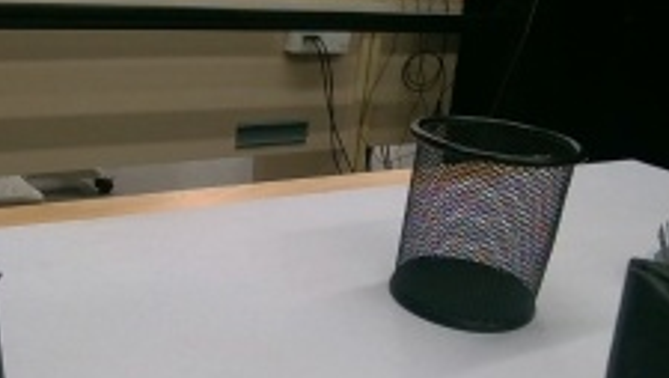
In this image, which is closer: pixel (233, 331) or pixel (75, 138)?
Should be pixel (233, 331).
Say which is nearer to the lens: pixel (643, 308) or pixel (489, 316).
Pixel (643, 308).
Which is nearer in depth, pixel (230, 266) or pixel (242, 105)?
The closer one is pixel (230, 266).
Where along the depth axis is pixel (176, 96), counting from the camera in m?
Close to 1.544 m.
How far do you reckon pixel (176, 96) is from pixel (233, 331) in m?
Somewhere around 1.296 m.
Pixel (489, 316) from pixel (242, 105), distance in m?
That's roughly 1.354 m.
